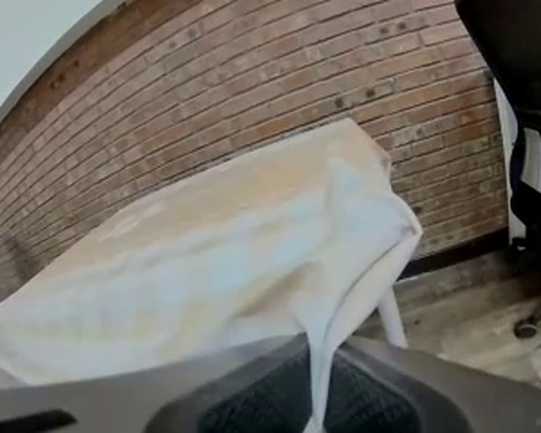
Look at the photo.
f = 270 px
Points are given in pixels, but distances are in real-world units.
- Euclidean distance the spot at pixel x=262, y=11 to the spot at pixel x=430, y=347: 1.272 meters
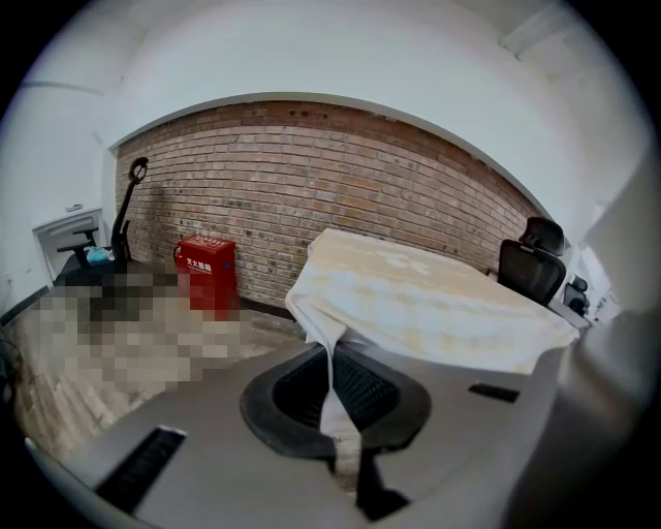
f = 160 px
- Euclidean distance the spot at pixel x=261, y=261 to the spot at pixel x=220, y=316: 0.551 meters
